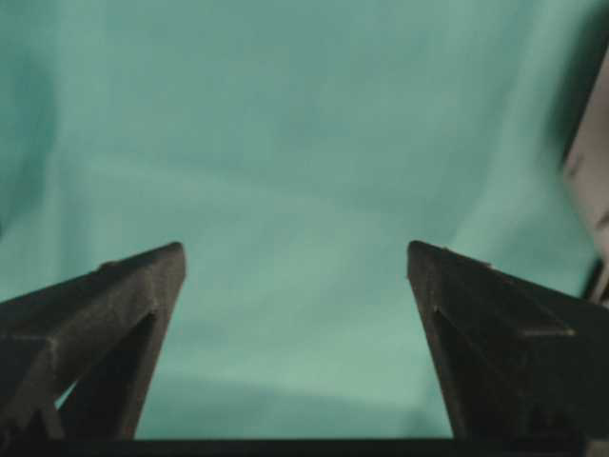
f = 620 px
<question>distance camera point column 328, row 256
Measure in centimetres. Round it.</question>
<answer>About 41 cm.</answer>
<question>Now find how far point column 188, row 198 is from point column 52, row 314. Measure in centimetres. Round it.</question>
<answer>About 30 cm.</answer>
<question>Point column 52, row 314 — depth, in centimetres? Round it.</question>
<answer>About 10 cm.</answer>
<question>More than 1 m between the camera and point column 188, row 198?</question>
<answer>No.</answer>
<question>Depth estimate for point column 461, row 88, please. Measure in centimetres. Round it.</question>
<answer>About 37 cm.</answer>
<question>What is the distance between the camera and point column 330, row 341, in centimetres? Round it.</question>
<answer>About 44 cm.</answer>
